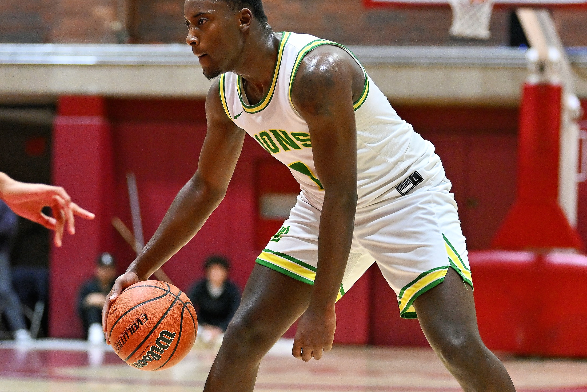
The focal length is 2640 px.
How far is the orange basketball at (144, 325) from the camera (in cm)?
860.2
